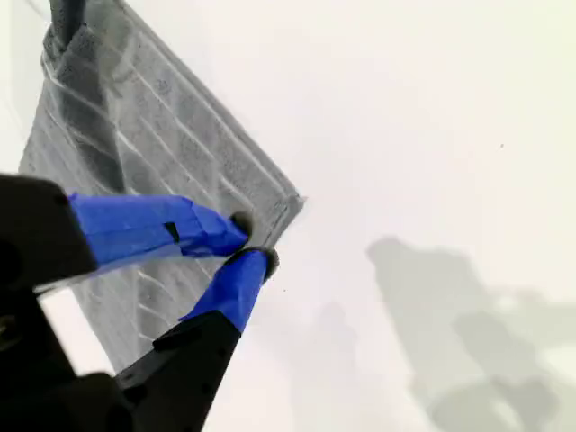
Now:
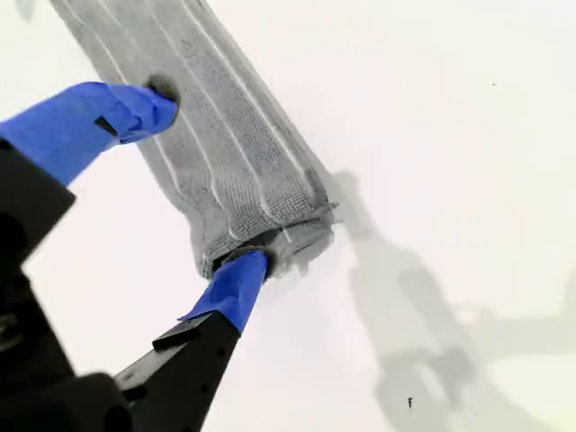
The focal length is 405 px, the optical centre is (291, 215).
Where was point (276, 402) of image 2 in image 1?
out of view
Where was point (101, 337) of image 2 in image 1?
out of view
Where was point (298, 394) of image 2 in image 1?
out of view
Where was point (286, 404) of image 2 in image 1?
out of view
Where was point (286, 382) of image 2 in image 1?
out of view
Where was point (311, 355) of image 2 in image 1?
out of view
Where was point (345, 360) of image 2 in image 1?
out of view
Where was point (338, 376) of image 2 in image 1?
out of view
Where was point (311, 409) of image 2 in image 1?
out of view
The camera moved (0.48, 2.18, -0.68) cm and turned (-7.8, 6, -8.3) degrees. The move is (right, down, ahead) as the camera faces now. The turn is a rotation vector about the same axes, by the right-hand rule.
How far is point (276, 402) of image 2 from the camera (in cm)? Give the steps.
Same point in image 1: out of view, so can't triangulate
Depth ≈ 22.2 cm
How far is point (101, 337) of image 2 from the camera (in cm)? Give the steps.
Same point in image 1: out of view, so can't triangulate
Depth ≈ 30.3 cm
